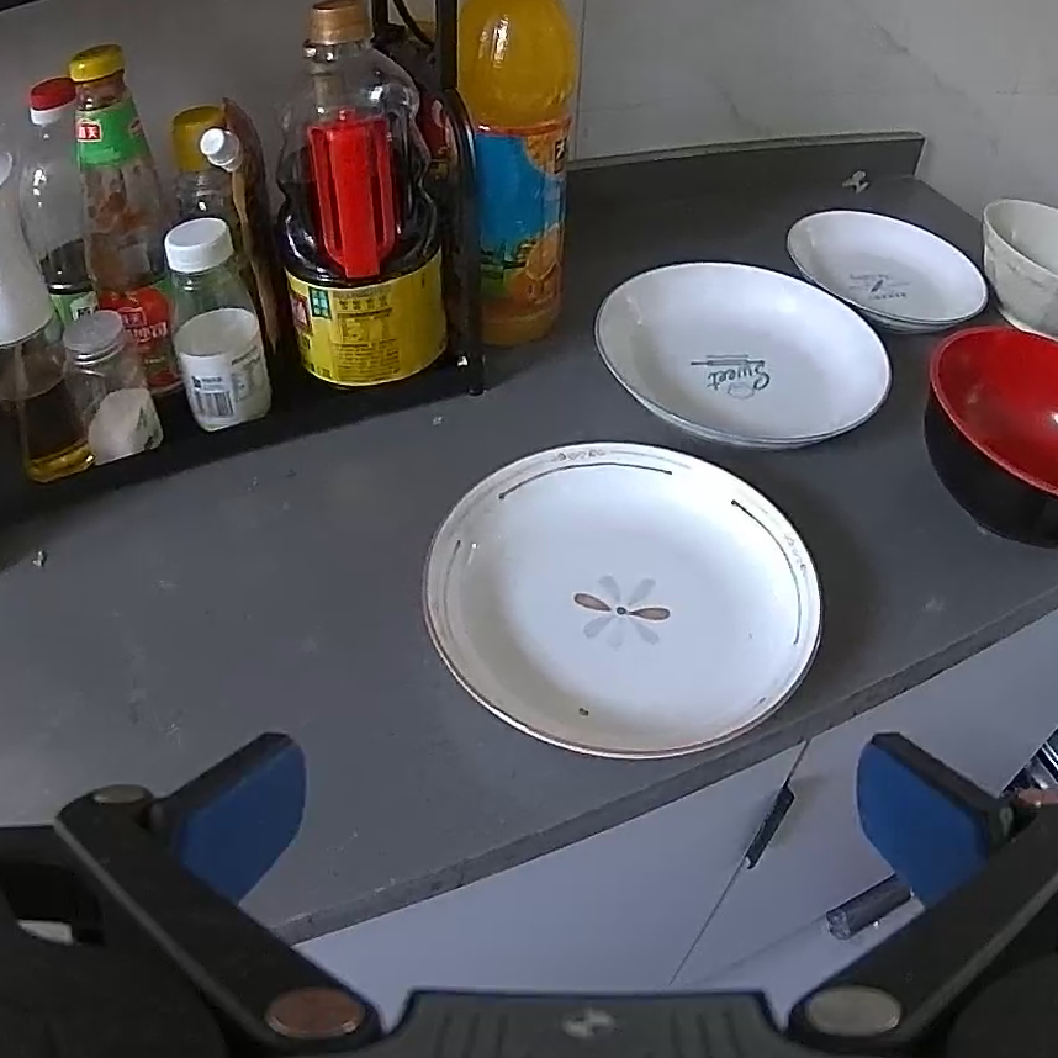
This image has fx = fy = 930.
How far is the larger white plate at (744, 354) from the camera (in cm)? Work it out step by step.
True span ≈ 20.4 cm
Edges: (594, 327), (890, 386)
Span in the image = sqrt((890 - 594)^2 + (386 - 327)^2) = 302 px
Depth = focal length * true span / span in the image = 930 * 20.4 / 302 = 62.8 cm
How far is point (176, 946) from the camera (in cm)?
6.7
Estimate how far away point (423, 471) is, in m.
0.56
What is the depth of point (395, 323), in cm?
54.2
